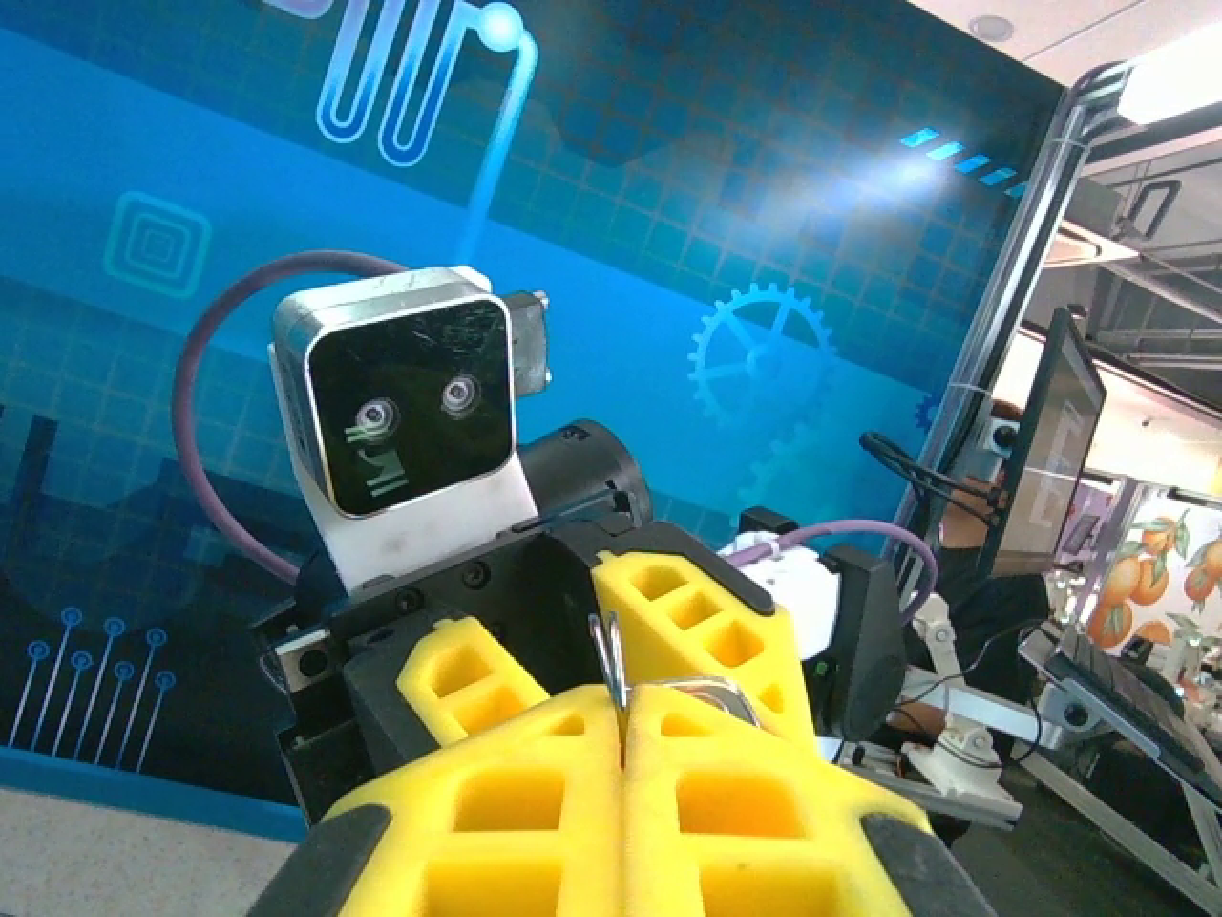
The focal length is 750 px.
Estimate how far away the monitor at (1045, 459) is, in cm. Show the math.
True size: about 22.1 cm
Edge pixels: (1010, 573), (1083, 340)
Size in the image = sqrt((1083 - 1010)^2 + (573 - 340)^2) = 244 px
Depth = focal length * true size / size in the image = 750 * 22.1 / 244 = 67.9 cm
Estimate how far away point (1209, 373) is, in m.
4.690
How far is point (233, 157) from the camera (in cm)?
62.8
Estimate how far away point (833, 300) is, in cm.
74.2
